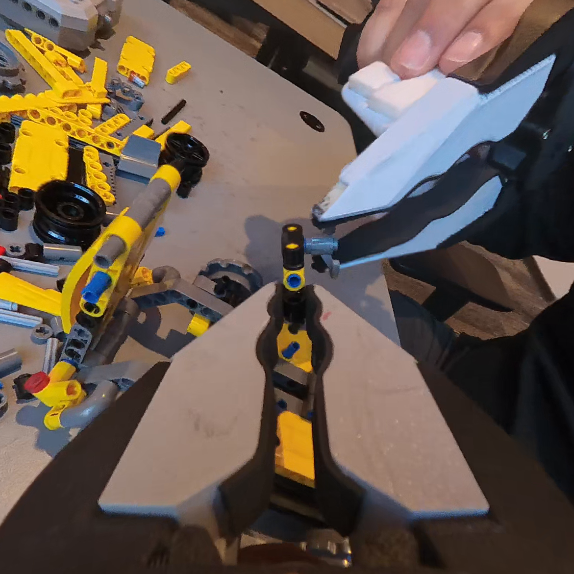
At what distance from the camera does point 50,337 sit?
0.169m

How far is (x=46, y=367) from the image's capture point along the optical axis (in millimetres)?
160

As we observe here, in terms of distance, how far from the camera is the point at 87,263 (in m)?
0.125

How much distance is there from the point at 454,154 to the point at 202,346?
11.1 centimetres

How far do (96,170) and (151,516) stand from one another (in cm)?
21.9

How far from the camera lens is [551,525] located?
0.188 ft

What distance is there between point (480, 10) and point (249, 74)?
0.355m

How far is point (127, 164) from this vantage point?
0.255 metres

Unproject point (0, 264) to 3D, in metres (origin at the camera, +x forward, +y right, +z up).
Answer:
(0.176, -0.124, 0.008)

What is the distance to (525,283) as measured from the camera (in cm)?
268.0

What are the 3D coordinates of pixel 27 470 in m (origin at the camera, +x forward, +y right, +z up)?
(0.138, -0.093, -0.067)

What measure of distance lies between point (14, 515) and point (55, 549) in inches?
0.42

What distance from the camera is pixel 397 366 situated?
0.092 metres

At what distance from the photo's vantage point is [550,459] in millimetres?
285

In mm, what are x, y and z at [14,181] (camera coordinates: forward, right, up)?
(207, -135, 51)

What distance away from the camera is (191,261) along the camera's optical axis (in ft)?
0.803
